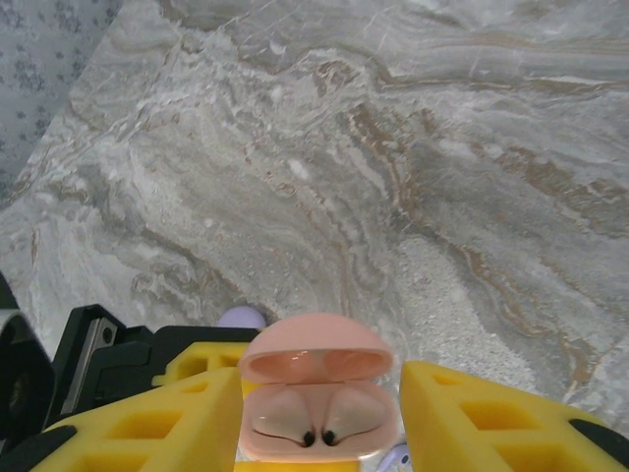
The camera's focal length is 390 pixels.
> what in-plane offset gets the end effector aligned with the lilac earbud at 398,457 in the wrist cam view
Answer in a sentence.
60 millimetres right and 199 millimetres down should do it.
> Depth of the lilac earbud at 398,457 from the viewer? Tell me briefly.
Depth: 282 millimetres.
